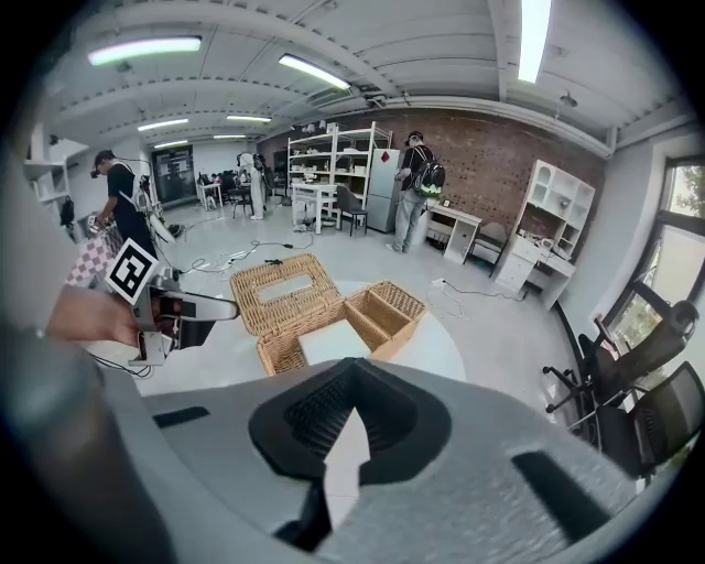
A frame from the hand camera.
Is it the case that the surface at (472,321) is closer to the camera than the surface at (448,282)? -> yes
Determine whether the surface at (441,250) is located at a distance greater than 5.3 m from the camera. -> no
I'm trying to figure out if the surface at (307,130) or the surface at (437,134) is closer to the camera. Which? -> the surface at (437,134)
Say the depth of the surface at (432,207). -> around 2.44 m
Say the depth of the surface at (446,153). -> around 2.27 m
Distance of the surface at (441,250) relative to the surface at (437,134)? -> around 2.09 m
